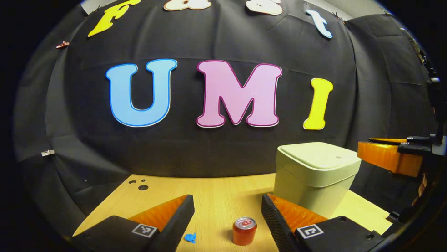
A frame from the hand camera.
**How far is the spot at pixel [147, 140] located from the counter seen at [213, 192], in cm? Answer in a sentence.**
The distance from the spot at pixel [147, 140] to the counter seen at [213, 192] is 38.9 cm.

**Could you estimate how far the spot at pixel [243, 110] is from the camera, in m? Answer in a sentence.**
The depth of the spot at pixel [243, 110] is 0.604 m.

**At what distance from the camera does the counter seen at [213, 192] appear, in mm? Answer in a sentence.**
Along the camera's viewing axis, the counter seen at [213, 192] is 577 mm out.

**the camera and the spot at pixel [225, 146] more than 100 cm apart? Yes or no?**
no

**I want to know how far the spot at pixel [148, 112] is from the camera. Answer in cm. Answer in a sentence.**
From where the picture was taken, the spot at pixel [148, 112] is about 54.1 cm away.

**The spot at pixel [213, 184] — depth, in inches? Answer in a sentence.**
In this image, the depth of the spot at pixel [213, 184] is roughly 25.4 in.

